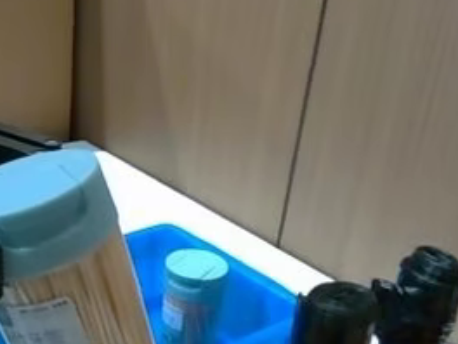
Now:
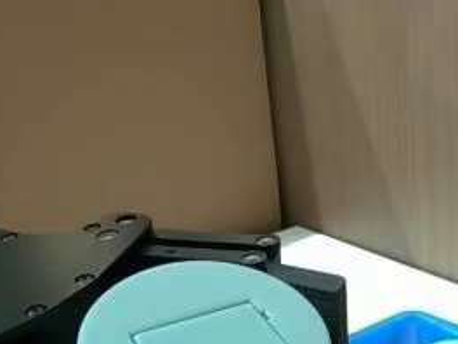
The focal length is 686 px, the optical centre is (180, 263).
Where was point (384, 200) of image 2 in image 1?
[162, 131]
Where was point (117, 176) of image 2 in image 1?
out of view
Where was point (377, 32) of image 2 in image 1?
out of view
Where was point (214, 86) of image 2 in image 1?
out of view
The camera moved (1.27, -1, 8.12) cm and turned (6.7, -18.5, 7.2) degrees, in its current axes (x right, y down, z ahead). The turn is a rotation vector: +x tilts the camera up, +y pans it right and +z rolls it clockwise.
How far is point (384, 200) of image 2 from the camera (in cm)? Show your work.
Same point in image 1: (162, 131)
Lens distortion: small
Without the rotation = (162, 131) rotated by (-6.7, 18.5, -7.2) degrees = (376, 199)
Shift in x = 376 - 384 = -8 px, too small to triangulate
Depth ≈ 75.5 cm
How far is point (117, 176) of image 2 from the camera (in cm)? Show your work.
Same point in image 1: out of view, so can't triangulate
Depth ≈ 79.5 cm
